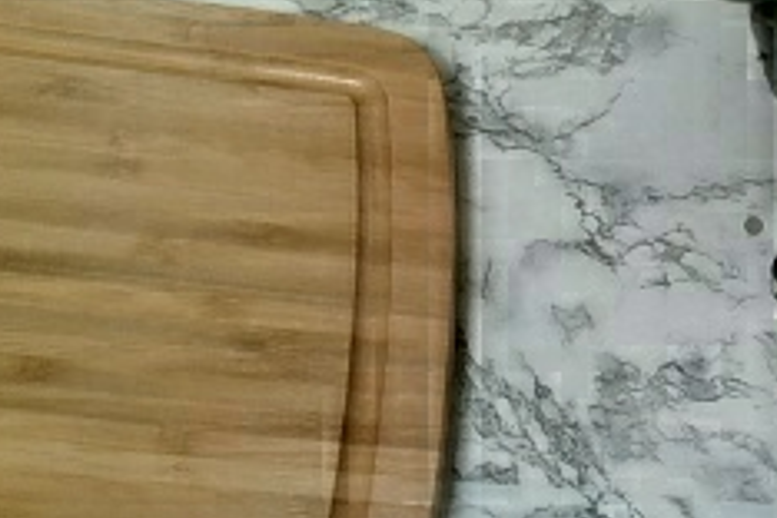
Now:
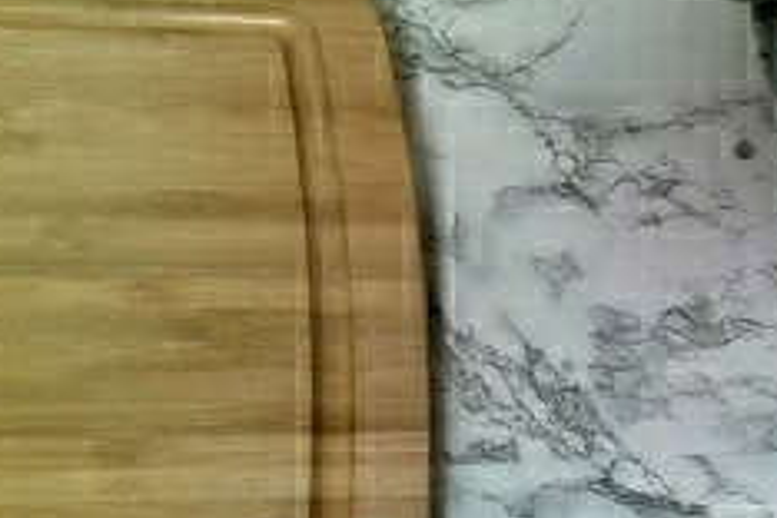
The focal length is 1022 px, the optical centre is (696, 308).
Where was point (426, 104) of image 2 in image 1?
[476, 161]
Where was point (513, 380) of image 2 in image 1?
[521, 412]
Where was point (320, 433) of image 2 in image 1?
[348, 443]
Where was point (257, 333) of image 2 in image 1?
[305, 351]
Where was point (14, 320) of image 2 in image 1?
[106, 320]
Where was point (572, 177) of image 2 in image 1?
[596, 236]
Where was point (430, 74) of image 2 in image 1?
[482, 135]
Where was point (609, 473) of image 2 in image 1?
[596, 504]
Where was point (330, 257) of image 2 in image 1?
[375, 291]
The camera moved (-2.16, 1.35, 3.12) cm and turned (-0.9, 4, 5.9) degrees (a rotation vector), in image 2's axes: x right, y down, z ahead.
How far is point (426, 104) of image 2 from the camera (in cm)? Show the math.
Match in image 1: (476, 161)
Lens distortion: small
Without the rotation = (476, 161) rotated by (0.9, -4, -5.9) degrees = (384, 169)
Shift in y = 169 - 104 = 65 px
Pixels from centre = 169 - 308 = -139 px
Depth = (focal length × move down - pixels from centre × move ahead) / shift = (1022 × 1.35 - (-139) × 3.12) / 65 = (1379.7 - (-433.68)) / 65 = 1813.38 / 65 = 27.9 cm
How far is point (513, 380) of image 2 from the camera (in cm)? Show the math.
Match in image 1: (521, 412)
Lens distortion: small
Without the rotation = (521, 412) rotated by (0.9, -4, -5.9) degrees = (458, 419)
Shift in x = 458 - 513 = -55 px
Pixels from centre = 458 - 696 = -238 px
Depth = (focal length × move right - pixels from centre × move ahead) / shift = (1022 × (-2.16) - (-238) × 3.12) / (-55) = (-2207.52 - (-742.56)) / (-55) = -1464.96 / (-55) = 26.6 cm
